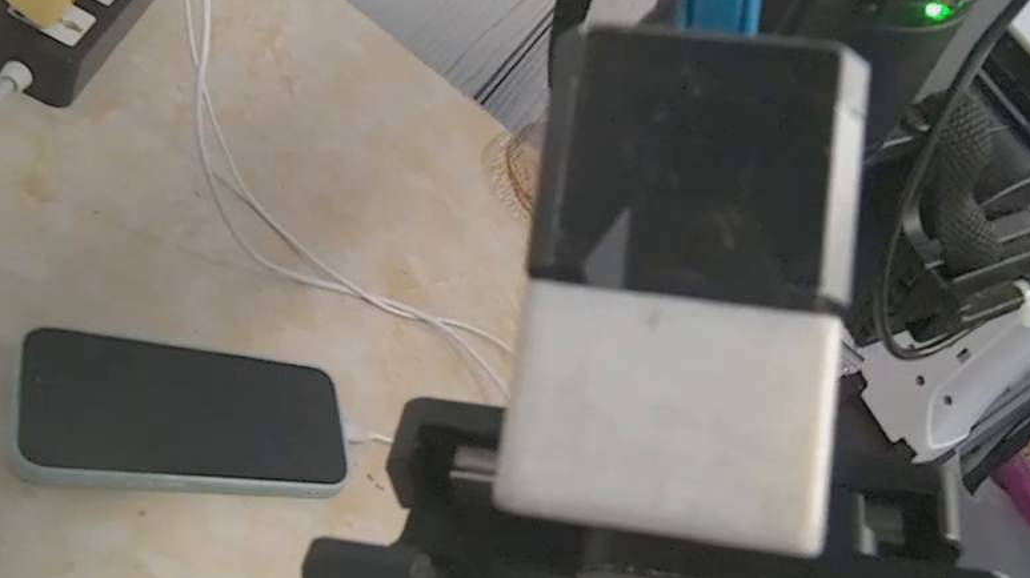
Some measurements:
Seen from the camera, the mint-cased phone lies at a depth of 41.5 cm.
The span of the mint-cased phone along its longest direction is 14.3 cm.
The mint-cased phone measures 6.9 cm across.
